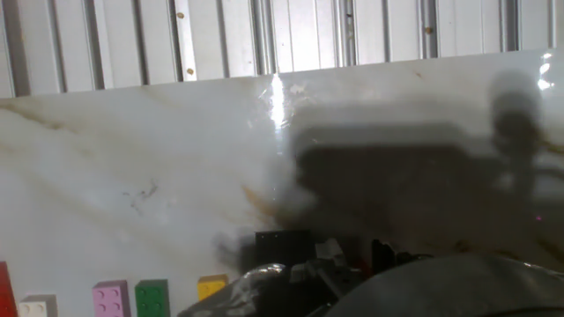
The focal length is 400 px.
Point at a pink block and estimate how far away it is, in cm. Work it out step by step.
Position in the image: (110, 295)
Edges: (94, 300), (128, 298)
Span in pixels = √((128 - 94)² + (300 - 298)²) = 34 px
Physical span ≈ 1.9 cm
Distance from the camera = focal length × physical span / span in pixels = 400 × 1.9 / 34 = 22.4 cm
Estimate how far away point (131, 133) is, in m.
0.226
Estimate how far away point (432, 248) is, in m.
0.232
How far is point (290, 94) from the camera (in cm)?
22.4
